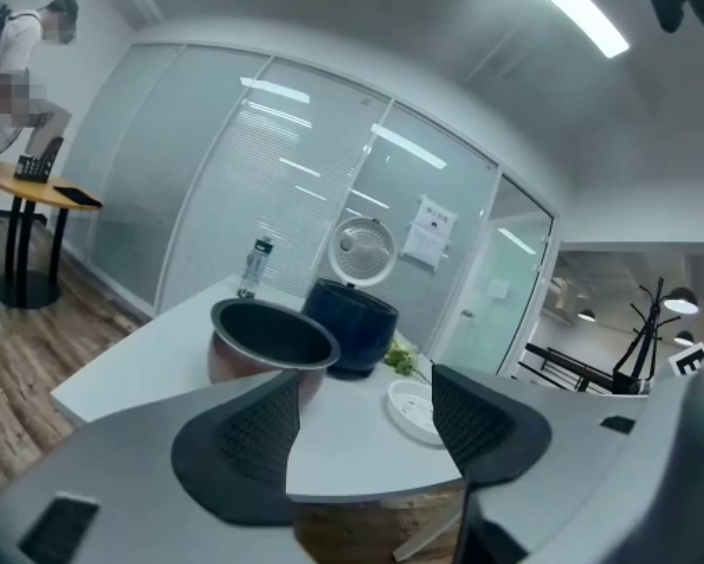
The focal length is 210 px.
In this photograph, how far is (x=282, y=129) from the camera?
4.267 feet

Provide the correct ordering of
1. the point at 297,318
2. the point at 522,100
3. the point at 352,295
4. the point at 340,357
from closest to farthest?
1. the point at 297,318
2. the point at 340,357
3. the point at 352,295
4. the point at 522,100

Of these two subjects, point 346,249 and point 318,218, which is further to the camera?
point 318,218

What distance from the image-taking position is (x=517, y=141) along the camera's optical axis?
144.2cm

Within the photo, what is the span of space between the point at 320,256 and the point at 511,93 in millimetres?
2429

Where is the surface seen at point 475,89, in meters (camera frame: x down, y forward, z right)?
(-1.817, 1.330, 1.146)

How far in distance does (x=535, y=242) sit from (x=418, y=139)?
1.638 metres

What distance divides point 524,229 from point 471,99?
1.396 meters

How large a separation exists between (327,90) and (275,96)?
0.407 m

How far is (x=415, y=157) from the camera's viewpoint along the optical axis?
141.7 centimetres

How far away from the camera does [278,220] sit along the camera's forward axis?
4.562 feet

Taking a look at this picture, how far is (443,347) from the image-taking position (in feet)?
7.486

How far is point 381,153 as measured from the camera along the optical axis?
1.389 meters

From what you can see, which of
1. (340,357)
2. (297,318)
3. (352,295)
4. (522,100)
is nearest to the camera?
(297,318)

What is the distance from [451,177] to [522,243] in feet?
3.576

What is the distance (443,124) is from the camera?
136.4 cm

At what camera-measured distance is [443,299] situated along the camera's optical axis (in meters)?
1.607

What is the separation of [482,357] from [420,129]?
229.0 cm

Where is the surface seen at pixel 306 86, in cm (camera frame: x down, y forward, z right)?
(-152.5, 126.1, -39.3)

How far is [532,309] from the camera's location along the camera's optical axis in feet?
5.505

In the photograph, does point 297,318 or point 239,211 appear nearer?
point 297,318

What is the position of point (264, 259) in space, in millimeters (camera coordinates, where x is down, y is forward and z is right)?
(-87, 800, -345)
